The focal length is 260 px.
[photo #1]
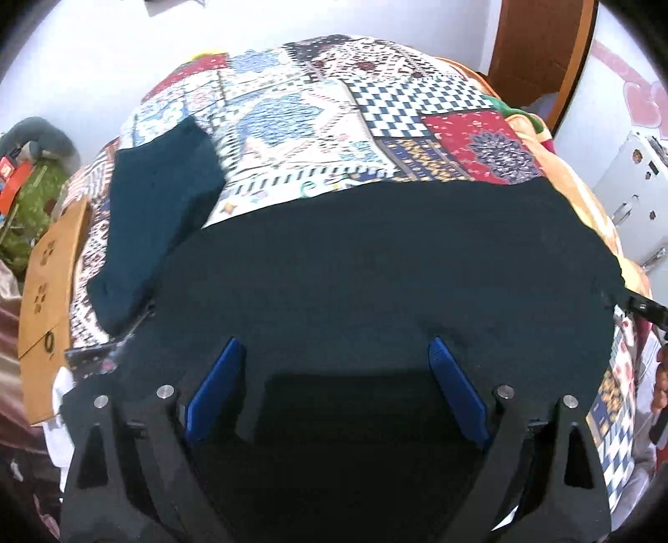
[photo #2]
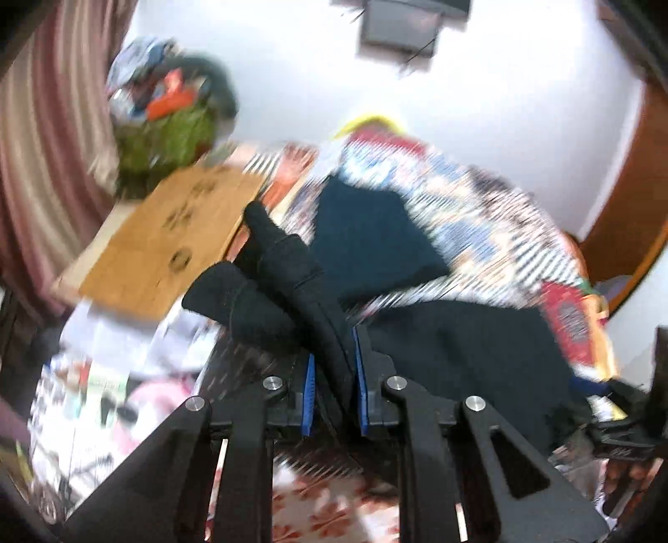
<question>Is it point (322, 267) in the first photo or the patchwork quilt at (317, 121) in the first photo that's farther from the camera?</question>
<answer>The patchwork quilt at (317, 121) in the first photo is more distant.</answer>
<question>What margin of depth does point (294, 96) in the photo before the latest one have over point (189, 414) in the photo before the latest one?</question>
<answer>By about 8.7 in.</answer>
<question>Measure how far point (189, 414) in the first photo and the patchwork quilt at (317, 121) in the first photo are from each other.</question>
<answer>Straight line: 11.7 in.</answer>
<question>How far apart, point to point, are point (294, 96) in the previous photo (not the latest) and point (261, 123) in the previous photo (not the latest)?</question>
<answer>3.0 in</answer>
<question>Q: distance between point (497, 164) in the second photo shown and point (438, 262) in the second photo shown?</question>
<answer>Roughly 61.4 in in a straight line.</answer>
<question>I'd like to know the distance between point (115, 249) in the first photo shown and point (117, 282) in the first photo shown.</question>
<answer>Roughly 2.3 in.</answer>
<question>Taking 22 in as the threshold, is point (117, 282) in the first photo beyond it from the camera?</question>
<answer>no</answer>
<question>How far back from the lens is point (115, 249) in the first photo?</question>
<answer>Roughly 9.9 in.</answer>
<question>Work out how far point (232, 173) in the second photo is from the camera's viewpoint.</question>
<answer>Point (232, 173) in the second photo sits about 27.0 in away.</answer>
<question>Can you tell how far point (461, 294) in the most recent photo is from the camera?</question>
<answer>It's 12.8 in away.</answer>
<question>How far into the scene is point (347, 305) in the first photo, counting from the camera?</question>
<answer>Roughly 4.9 in.</answer>
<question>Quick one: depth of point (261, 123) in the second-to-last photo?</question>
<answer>That's 9.9 in.</answer>
